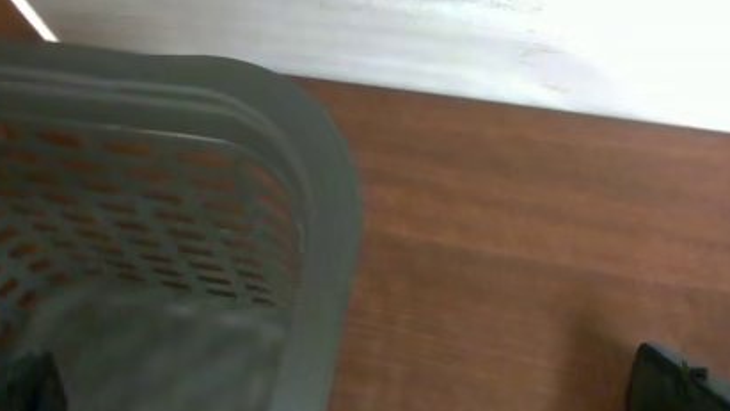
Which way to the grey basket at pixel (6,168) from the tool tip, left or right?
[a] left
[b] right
a
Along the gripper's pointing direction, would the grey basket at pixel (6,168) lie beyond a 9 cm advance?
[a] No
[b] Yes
b
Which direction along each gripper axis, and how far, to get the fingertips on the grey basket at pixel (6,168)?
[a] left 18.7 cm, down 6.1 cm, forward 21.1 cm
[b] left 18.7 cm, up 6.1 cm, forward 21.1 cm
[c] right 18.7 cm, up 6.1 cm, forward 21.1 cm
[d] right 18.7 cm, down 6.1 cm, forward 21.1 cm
a
